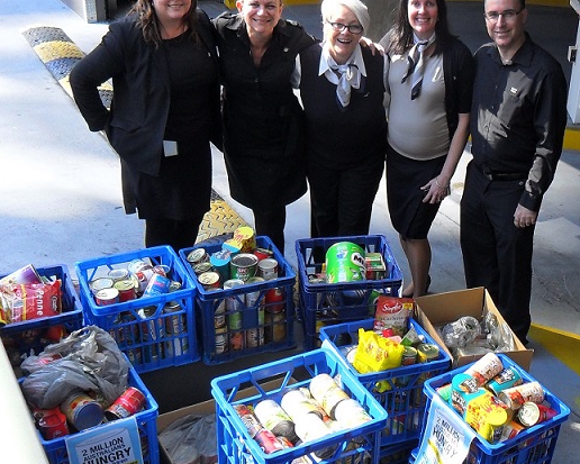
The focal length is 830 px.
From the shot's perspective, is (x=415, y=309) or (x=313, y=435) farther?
(x=415, y=309)

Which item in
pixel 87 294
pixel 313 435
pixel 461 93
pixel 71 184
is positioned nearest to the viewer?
pixel 313 435

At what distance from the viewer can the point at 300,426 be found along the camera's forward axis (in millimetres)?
2830

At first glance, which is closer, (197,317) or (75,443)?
(75,443)

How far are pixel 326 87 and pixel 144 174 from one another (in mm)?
1002

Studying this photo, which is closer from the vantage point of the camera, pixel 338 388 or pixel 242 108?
pixel 338 388

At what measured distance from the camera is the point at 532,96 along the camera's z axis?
3.76 meters

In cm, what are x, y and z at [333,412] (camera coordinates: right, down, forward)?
(15, 64, 293)

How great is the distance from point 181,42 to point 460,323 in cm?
189

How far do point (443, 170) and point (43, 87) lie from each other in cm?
561

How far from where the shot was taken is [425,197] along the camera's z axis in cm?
437

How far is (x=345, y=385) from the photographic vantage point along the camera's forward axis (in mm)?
3120

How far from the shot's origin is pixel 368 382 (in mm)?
3222

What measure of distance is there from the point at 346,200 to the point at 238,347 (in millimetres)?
1080

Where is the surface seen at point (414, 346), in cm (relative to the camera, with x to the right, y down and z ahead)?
(52, 48, 345)

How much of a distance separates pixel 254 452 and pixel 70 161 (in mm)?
4885

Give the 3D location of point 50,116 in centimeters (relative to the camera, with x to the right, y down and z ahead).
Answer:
(-223, -108, 796)

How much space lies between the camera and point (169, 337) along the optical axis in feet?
11.8

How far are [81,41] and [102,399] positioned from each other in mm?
7820

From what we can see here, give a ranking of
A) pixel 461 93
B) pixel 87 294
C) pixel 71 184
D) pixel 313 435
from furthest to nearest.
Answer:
1. pixel 71 184
2. pixel 461 93
3. pixel 87 294
4. pixel 313 435

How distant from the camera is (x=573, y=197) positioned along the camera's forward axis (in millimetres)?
6657

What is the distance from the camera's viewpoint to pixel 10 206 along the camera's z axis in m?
6.18

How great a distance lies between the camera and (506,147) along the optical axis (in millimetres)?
3929
